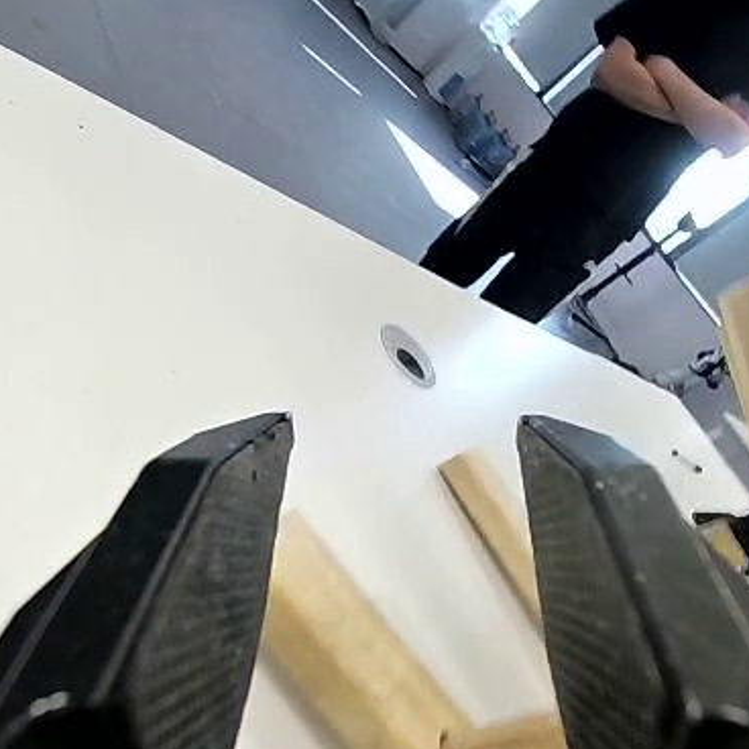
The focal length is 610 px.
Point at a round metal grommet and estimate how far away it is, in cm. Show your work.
Position in the image: (404, 349)
Edge pixels: (382, 330), (434, 382)
Span in the image = √((434 − 382)² + (382 − 330)²) = 74 px
True span ≈ 6.1 cm
Depth = focal length × true span / span in the image = 610 × 6.1 / 74 = 50.3 cm
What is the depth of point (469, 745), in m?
0.23
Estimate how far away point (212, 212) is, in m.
0.42
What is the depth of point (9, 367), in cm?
23.6
